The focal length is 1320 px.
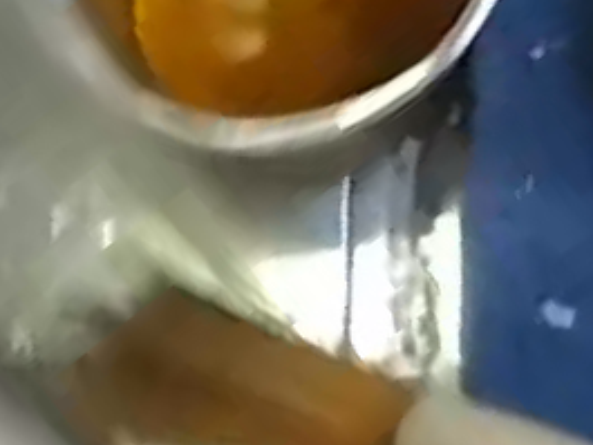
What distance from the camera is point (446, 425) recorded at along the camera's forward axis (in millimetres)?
639

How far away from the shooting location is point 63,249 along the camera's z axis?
0.785m

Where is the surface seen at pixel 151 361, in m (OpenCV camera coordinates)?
(-0.076, 0.073, 0.726)

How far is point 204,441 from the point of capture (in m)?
0.716

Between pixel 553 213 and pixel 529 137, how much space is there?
4.4 cm

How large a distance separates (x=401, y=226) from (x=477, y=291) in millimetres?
87

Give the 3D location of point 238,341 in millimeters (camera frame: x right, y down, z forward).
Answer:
(-30, 62, 709)

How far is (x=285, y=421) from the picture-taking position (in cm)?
67.4

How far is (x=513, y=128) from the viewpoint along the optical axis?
2.344ft

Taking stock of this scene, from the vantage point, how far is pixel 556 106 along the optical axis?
0.709 metres

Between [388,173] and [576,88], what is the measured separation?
5.23 inches

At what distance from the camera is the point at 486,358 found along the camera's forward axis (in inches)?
27.58

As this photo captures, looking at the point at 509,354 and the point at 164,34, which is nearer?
the point at 509,354

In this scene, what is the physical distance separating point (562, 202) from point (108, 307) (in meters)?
0.252

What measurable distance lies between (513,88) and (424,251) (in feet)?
0.409

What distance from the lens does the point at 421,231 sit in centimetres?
78.7

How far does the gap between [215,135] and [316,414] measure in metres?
0.155

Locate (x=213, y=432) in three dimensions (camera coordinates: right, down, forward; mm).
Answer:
(-42, 110, 713)

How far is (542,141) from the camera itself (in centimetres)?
71.2

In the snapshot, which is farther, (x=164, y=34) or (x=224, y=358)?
(x=164, y=34)
